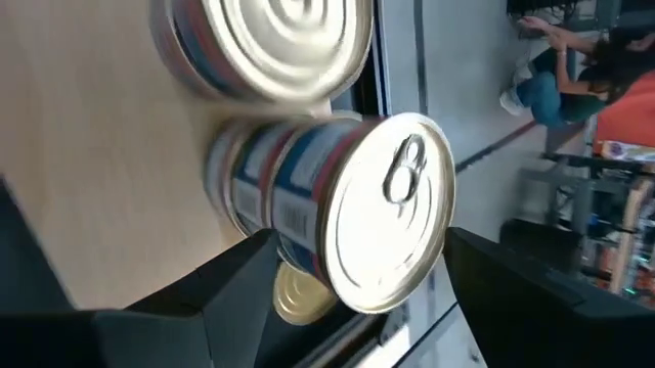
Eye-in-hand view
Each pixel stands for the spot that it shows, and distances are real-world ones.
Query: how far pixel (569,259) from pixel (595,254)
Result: 62.9 cm
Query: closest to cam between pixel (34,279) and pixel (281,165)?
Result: pixel (281,165)
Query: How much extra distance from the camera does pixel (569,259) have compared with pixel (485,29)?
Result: 46.2 cm
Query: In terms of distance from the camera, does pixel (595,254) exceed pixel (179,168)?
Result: yes
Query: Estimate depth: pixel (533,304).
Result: 6.6 cm
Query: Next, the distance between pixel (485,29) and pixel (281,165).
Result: 239.8 cm
